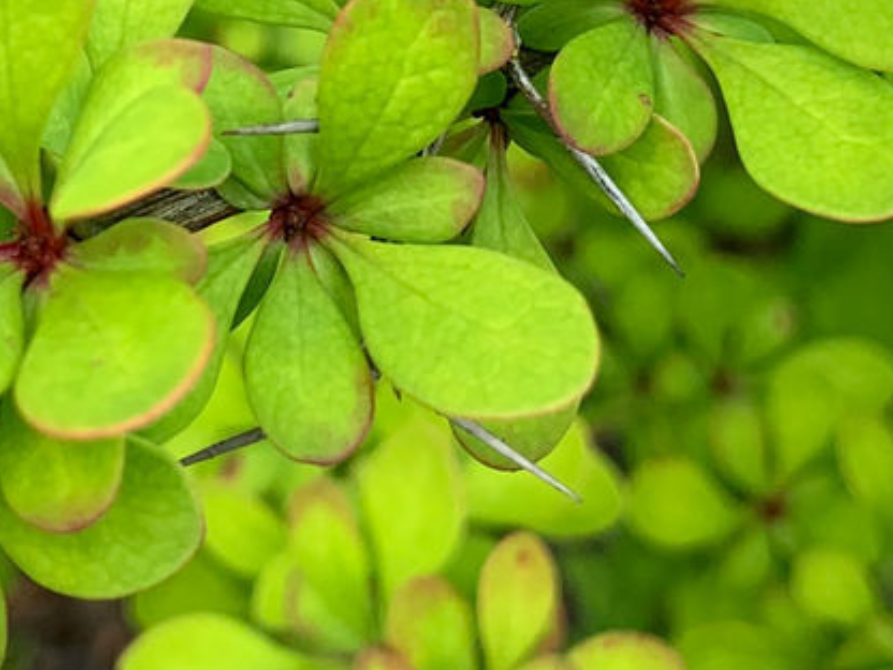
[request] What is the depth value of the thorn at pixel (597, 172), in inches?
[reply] 5.9
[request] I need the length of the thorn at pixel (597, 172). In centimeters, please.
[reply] 1.8
